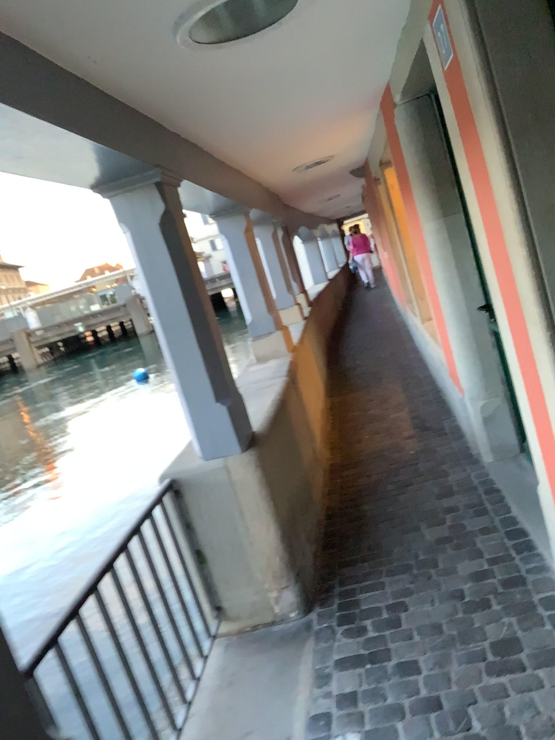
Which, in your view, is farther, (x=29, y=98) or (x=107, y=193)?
(x=107, y=193)

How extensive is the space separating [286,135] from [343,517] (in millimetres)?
2128

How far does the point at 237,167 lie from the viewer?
405 centimetres

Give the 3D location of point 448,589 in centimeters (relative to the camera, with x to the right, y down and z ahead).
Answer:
(67, 89, 241)

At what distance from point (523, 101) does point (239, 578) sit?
2057 mm

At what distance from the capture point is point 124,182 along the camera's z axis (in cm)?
223

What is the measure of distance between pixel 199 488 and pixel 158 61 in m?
1.59

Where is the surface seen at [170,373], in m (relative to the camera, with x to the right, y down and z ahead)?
(-0.43, 0.04, 2.51)

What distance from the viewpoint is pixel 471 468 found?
340 centimetres

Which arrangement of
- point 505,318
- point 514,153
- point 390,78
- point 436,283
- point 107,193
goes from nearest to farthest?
point 514,153
point 505,318
point 107,193
point 390,78
point 436,283

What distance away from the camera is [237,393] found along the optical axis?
262cm

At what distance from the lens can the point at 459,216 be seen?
303cm

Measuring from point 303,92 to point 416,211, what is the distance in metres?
0.98

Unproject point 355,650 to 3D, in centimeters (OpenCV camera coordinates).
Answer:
(29, 105, 225)

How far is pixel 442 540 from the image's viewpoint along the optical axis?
2.78 metres

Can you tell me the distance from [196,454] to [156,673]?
2.79ft

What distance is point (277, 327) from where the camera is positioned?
4586mm

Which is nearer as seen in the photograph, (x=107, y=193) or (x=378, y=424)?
(x=107, y=193)

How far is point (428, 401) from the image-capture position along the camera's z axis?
4.72 meters

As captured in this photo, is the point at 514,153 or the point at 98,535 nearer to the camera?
the point at 514,153

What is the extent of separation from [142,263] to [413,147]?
62.4 inches

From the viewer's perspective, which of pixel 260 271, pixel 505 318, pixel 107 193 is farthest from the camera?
pixel 260 271

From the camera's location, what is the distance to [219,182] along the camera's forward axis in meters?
3.62
